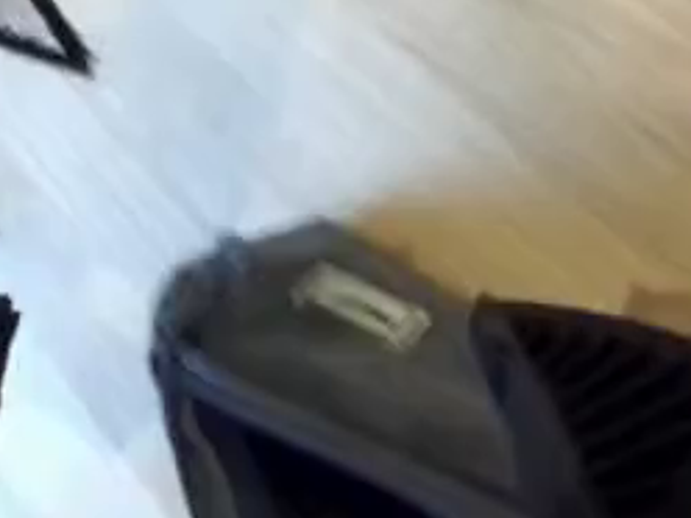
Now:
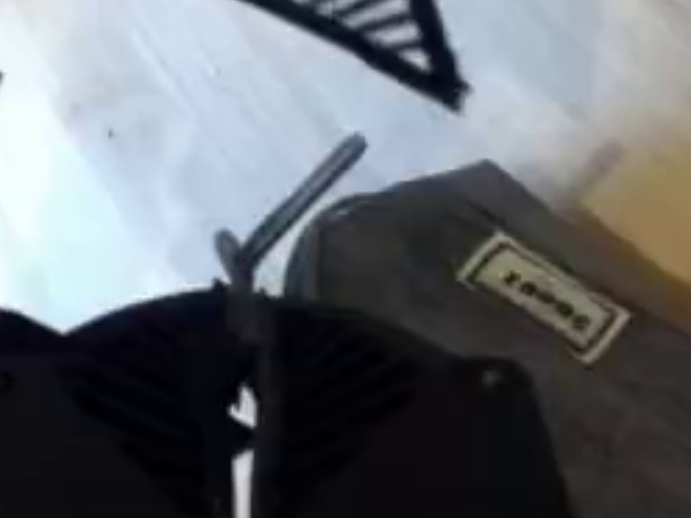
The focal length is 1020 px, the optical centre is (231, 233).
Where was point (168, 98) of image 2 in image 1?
[43, 192]
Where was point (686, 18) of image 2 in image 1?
[458, 82]
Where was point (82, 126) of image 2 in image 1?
out of view
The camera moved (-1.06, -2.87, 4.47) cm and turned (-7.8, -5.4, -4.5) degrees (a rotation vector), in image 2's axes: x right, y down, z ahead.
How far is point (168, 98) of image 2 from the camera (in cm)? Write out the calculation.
Same point in image 1: (43, 192)
Lens distortion: small
Without the rotation = (43, 192) rotated by (7.8, 5.4, 4.5) degrees = (148, 42)
Shift in y = 42 - 98 = -56 px
Pixels from centre = 42 - 233 = -191 px
Depth = (focal length · move down - pixels from centre · move ahead) / shift = (1020 · (-2.87) - (-191) · 4.47) / (-56) = (-2927.4 - (-853.77)) / (-56) = -2073.63 / (-56) = 37.0 cm
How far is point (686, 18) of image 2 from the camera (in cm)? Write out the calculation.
Same point in image 1: (458, 82)
Lens distortion: small
Without the rotation = (458, 82) rotated by (7.8, 5.4, 4.5) degrees = (587, -46)
Shift in x = 587 - 686 = -99 px
Pixels from centre = 587 - 231 = 356 px
Depth = (focal length · move right - pixels from centre · move ahead) / shift = (1020 · (-1.06) - 356 · 4.47) / (-99) = (-1081.2 - 1591.32) / (-99) = -2672.52 / (-99) = 27.0 cm
